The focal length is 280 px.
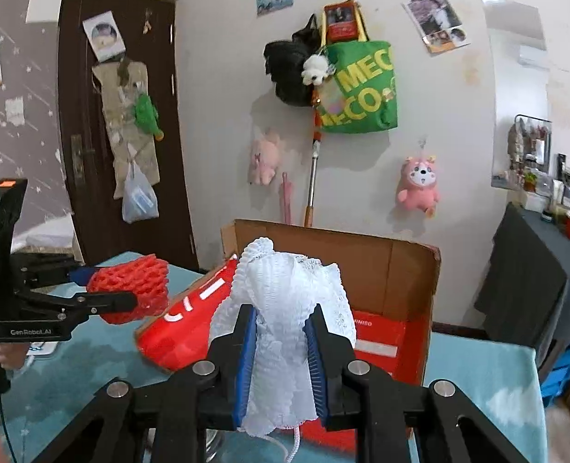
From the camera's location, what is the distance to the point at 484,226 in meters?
1.042

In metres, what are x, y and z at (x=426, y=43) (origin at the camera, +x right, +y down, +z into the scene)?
(0.598, -0.797, 0.893)

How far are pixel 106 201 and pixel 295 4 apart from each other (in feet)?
4.582

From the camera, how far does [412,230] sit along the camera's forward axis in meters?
1.223

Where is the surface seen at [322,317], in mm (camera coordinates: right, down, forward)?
(14, 31, 100)

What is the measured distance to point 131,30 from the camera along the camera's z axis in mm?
1149

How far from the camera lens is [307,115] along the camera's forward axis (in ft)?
4.178

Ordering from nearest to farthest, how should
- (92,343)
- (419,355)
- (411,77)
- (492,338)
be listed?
(419,355), (92,343), (492,338), (411,77)

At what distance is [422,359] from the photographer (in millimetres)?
282

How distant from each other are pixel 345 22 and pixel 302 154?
0.675 metres

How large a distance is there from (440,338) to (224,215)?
152.0 cm

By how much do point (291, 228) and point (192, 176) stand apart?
4.860ft

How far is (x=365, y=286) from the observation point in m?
0.433

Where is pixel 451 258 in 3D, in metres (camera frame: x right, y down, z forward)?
(0.783, 0.120, 1.167)

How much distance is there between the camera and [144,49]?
1.276 meters

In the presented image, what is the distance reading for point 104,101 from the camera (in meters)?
1.135

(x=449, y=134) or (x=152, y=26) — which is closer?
(x=449, y=134)

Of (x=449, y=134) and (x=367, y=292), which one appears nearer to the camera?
(x=367, y=292)

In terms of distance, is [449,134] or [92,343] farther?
[449,134]

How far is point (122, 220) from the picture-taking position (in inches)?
54.55

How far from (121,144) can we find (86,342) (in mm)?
1220

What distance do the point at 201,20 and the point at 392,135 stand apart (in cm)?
130.7

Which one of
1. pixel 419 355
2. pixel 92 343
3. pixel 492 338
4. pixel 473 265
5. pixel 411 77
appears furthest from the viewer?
pixel 473 265
